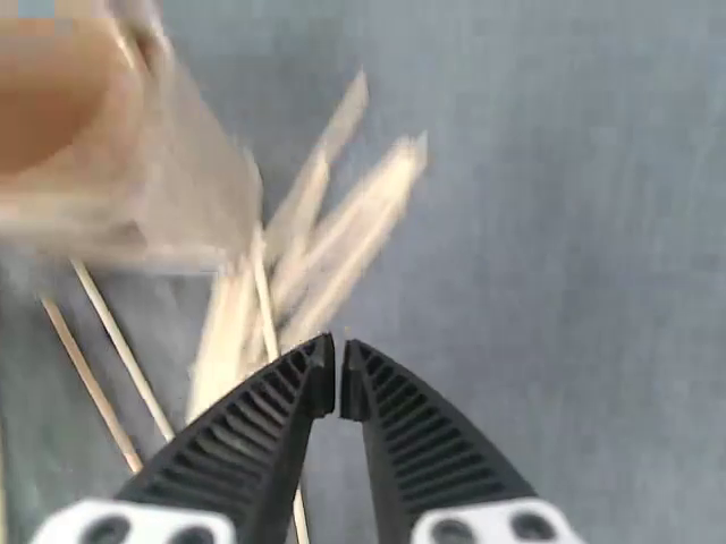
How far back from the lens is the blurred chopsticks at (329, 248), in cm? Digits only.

30.8

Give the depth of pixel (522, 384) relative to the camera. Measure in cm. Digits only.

29.9

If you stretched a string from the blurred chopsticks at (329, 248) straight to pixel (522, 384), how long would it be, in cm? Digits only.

13.9

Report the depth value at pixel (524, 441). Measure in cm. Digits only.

29.5

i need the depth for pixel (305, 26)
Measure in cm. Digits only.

33.2

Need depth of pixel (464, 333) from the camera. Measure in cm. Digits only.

30.3

